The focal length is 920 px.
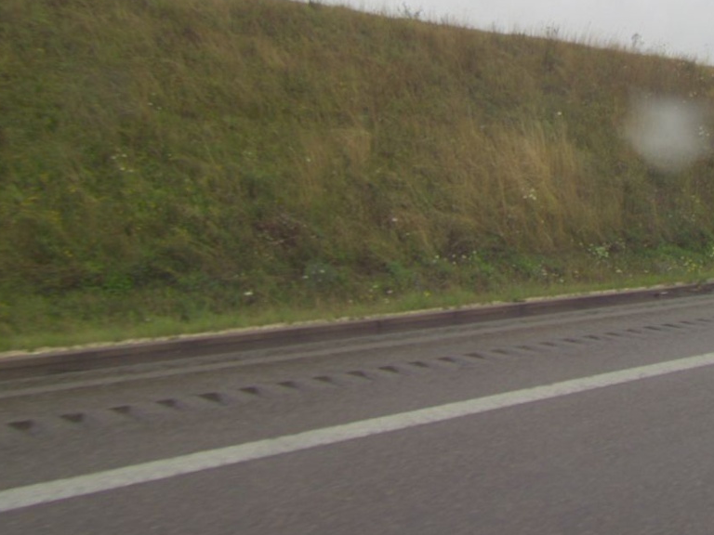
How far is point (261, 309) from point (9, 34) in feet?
21.4

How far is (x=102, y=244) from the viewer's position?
11.6 metres

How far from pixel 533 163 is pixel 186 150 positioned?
6.40 m

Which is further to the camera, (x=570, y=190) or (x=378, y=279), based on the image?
(x=570, y=190)

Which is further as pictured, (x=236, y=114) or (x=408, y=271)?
(x=236, y=114)

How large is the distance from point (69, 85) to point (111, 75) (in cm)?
75

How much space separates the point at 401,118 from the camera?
55.5 ft

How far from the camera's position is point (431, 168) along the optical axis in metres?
15.8

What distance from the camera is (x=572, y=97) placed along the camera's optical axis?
20.2 m

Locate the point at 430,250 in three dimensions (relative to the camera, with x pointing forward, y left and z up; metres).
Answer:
(13.98, -1.13, 0.25)

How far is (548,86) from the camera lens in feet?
68.4

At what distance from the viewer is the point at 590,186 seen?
17043mm

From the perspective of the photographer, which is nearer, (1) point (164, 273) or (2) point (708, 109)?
(1) point (164, 273)

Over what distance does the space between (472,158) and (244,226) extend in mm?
5038

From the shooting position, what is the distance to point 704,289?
40.4ft

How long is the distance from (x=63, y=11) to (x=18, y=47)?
1.59 meters

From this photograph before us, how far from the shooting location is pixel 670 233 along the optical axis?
17.0 m

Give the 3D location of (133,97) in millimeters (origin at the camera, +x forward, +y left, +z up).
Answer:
(14229, 3295, 2459)

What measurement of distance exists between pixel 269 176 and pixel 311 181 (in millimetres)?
672

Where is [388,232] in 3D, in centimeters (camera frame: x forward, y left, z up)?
(1389, -49, 50)

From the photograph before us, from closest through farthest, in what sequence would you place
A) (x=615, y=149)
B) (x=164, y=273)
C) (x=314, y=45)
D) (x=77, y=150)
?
1. (x=164, y=273)
2. (x=77, y=150)
3. (x=314, y=45)
4. (x=615, y=149)

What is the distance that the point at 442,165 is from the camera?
15826 mm

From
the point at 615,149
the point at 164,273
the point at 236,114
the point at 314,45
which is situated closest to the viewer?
the point at 164,273
